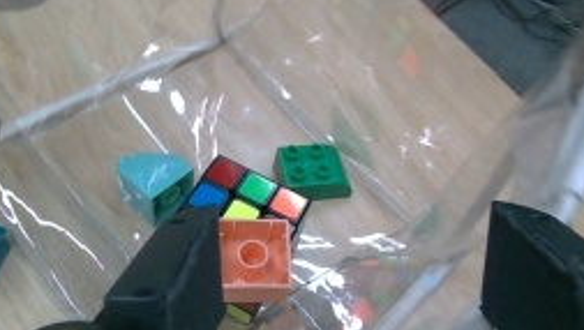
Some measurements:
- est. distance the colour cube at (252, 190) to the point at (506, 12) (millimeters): 1688
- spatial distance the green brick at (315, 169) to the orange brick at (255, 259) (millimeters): 112
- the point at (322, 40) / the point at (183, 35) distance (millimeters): 112
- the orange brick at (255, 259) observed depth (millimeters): 216
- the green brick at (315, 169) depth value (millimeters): 317
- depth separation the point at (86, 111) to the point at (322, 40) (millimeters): 91
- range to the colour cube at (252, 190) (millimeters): 255
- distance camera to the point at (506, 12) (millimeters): 1682
